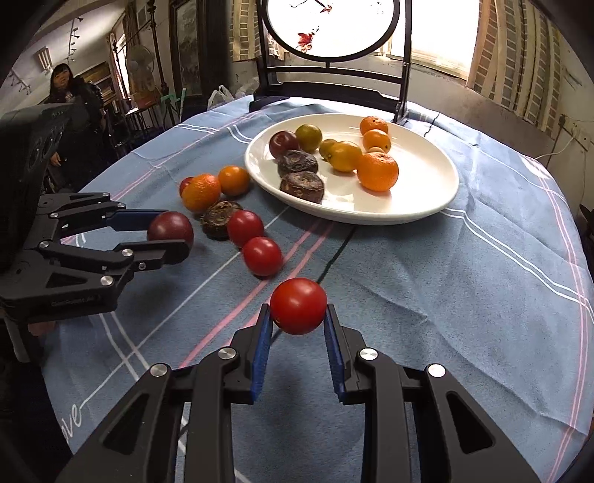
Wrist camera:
Operator: From the camera, how far is point (121, 310) (inches)? Format: JSON
Robot: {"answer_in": 6.0}
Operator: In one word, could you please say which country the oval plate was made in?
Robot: Unknown
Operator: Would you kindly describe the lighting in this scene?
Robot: Daylight from a bright window.
Operator: Camera-to-point (159, 312) range (inches)? Format: JSON
Robot: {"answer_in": 6.0}
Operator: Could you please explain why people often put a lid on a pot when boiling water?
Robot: A lid traps heat, so the water boils faster and less energy is used.
Operator: Which object lies further away from the lens, point (175, 288) or the red tomato at (299, 307)? Format: JSON
Robot: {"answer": "point (175, 288)"}
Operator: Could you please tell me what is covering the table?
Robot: A blue tablecloth with stripes.
